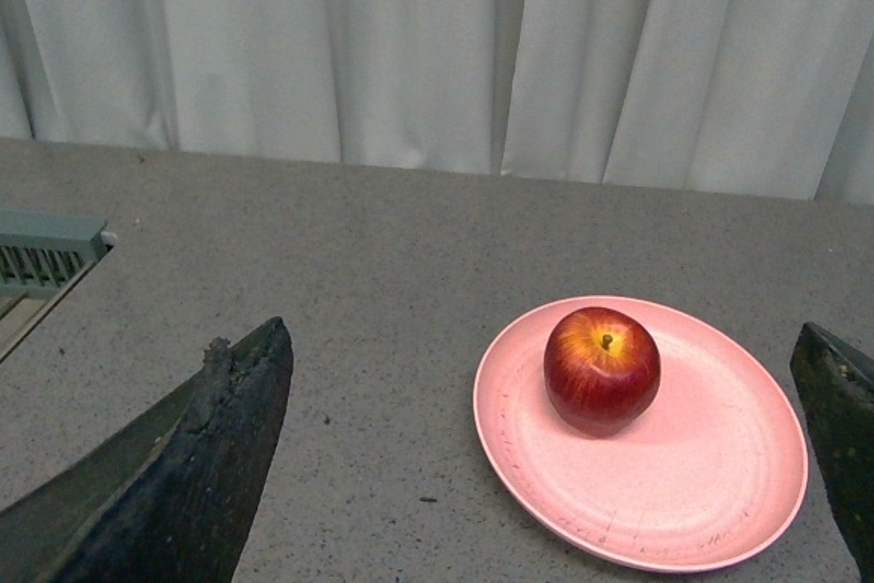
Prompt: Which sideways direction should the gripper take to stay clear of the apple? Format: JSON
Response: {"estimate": "left"}

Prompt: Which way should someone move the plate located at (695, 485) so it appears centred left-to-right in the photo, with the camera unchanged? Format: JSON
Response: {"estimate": "left"}

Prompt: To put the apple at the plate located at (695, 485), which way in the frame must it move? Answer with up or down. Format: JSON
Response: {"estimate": "down"}

